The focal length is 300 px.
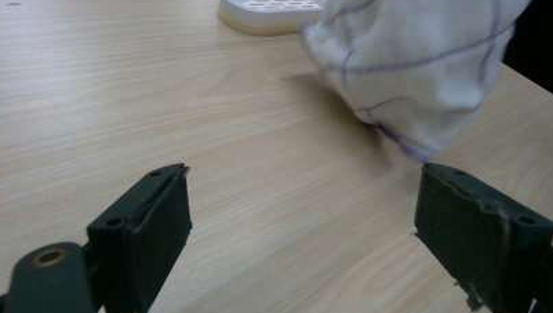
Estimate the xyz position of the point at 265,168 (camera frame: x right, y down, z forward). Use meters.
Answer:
(-0.007, 0.008, 0.199)

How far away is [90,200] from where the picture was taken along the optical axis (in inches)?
5.98

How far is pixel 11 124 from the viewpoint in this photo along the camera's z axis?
16.9 centimetres

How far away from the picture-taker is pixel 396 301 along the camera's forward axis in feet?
0.53

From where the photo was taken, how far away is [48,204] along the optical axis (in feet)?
0.48

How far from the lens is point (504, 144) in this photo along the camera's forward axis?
31.1 centimetres

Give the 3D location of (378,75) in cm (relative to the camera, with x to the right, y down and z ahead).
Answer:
(7.1, -5.7, 20.7)

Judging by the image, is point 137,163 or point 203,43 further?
point 203,43

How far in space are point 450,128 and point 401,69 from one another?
0.06 metres

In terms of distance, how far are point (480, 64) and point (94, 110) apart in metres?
0.25

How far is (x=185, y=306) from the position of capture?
0.432 ft

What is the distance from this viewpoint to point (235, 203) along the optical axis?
0.573ft

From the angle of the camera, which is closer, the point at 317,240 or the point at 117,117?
the point at 317,240

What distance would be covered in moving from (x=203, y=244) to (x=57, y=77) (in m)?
0.16

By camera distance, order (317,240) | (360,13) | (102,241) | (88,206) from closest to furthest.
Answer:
(102,241), (88,206), (317,240), (360,13)

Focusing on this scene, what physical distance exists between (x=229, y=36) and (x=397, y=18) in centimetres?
17.6

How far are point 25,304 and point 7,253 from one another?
109 mm

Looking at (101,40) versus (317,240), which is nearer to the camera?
(317,240)

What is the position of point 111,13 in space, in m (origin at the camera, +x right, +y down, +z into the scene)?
(-0.152, -0.132, 0.276)

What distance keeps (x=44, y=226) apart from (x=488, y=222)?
0.561 feet

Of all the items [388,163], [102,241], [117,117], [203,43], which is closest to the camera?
[102,241]

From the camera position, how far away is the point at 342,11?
22.5 centimetres

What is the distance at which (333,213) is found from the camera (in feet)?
0.62
